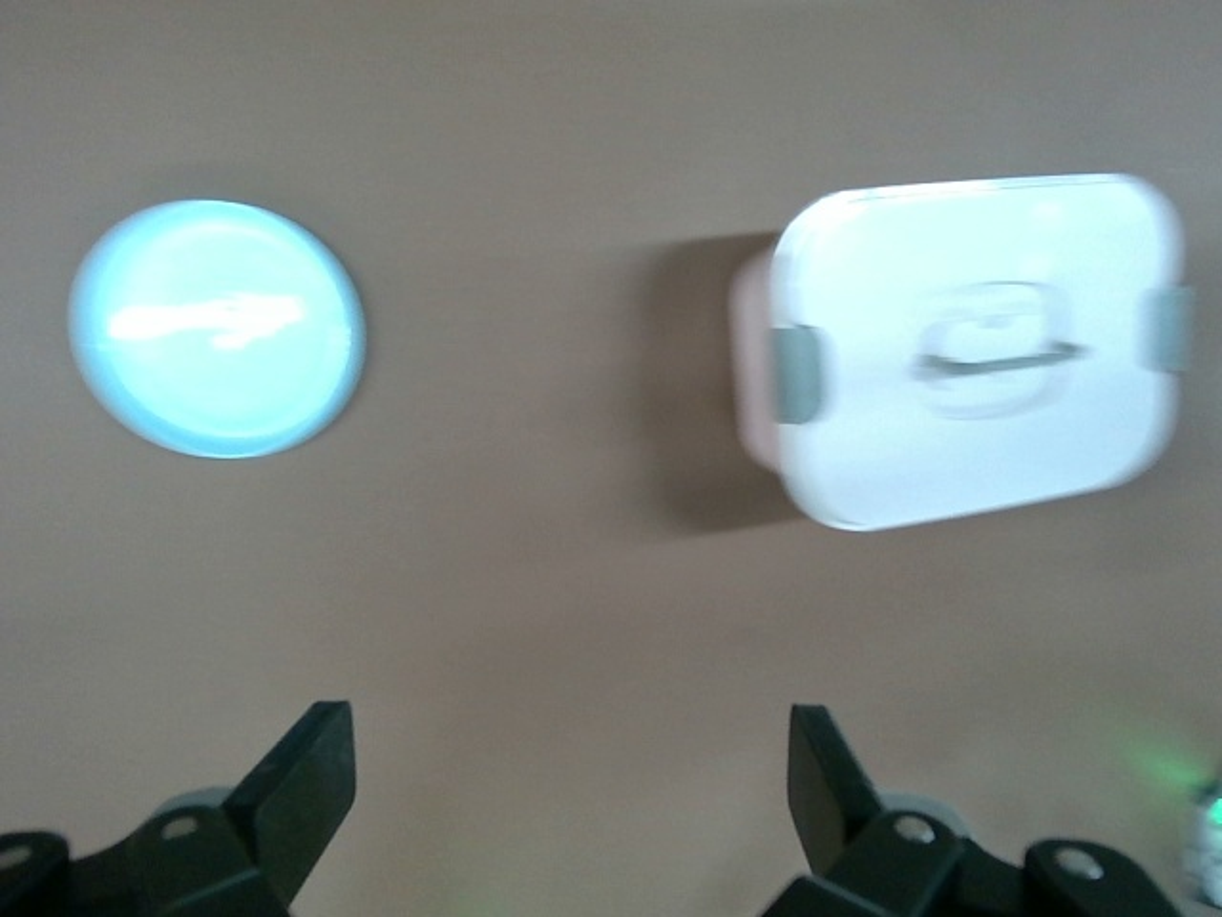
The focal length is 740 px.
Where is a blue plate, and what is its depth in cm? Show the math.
Position in the image: (218, 325)
Edges: (69, 329), (363, 329)
Size in the image = 363 - 69 = 294 px
Actual size ≈ 20.5 cm
Depth = focal length * actual size / size in the image = 740 * 20.5 / 294 = 51.6 cm
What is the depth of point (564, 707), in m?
0.663
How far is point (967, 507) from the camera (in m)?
0.558
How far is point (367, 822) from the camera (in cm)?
63.6
